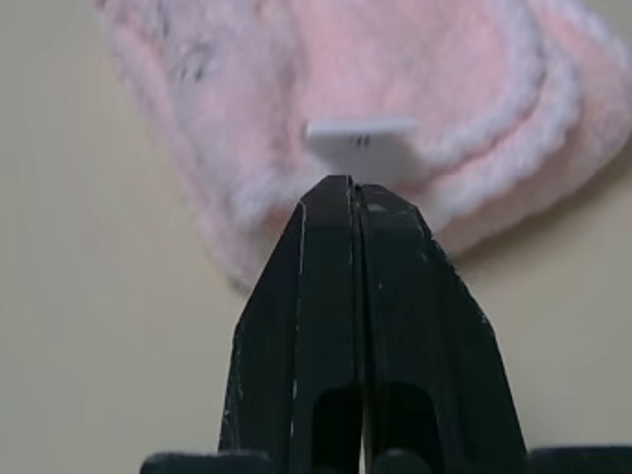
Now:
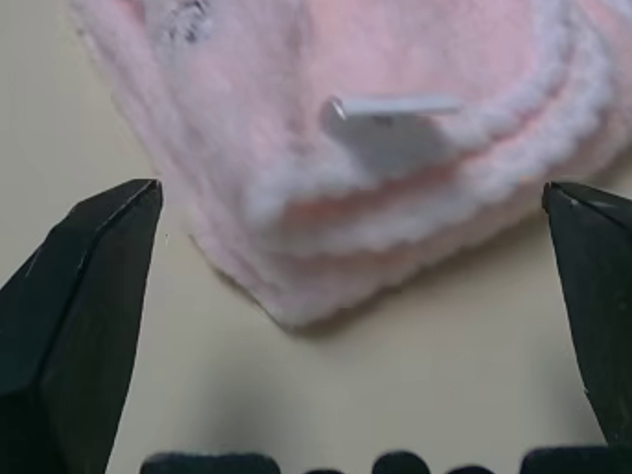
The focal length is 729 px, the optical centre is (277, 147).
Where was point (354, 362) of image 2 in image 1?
hidden
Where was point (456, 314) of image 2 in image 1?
hidden
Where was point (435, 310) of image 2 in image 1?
hidden
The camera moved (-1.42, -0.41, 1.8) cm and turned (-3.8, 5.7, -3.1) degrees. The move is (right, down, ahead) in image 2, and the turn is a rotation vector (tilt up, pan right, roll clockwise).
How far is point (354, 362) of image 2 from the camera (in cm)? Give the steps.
Same point in image 1: hidden, so can't triangulate
Estimated depth ≈ 16.3 cm
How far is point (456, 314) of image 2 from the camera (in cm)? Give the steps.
Same point in image 1: hidden, so can't triangulate
Estimated depth ≈ 17.3 cm
